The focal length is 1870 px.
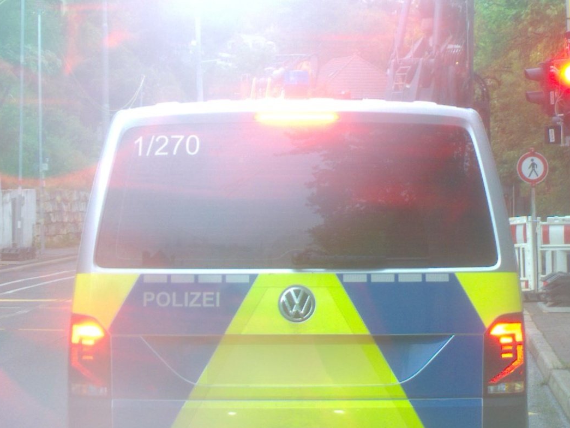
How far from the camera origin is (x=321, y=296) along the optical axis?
697 centimetres

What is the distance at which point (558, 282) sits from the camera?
22674mm

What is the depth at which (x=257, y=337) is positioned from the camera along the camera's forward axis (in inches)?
275

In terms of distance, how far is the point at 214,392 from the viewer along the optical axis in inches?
276

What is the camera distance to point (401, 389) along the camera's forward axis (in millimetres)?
6987

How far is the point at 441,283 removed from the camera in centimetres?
700

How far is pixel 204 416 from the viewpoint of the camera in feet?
22.9
